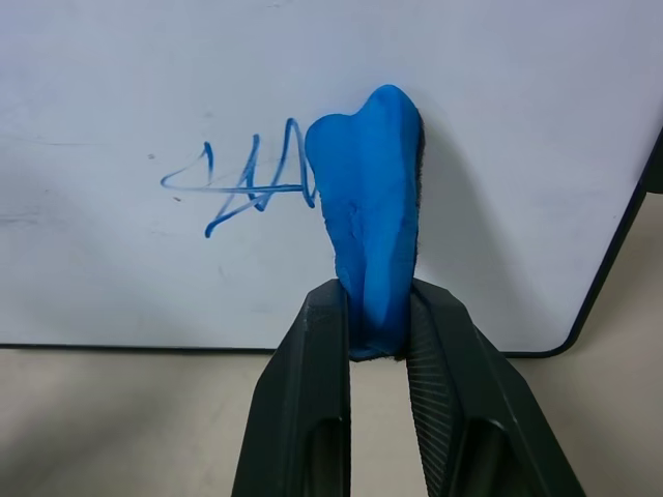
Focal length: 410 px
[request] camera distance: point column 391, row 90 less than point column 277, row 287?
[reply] yep
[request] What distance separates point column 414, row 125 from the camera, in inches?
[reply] 4.3 inches
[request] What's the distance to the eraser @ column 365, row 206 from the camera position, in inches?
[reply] 3.9 inches
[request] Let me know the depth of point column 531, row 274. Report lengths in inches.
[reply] 5.8 inches
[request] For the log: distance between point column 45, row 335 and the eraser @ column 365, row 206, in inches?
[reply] 7.8 inches
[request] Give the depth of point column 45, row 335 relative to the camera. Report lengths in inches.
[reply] 8.3 inches
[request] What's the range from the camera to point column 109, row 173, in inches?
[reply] 5.2 inches
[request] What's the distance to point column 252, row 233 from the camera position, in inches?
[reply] 5.7 inches
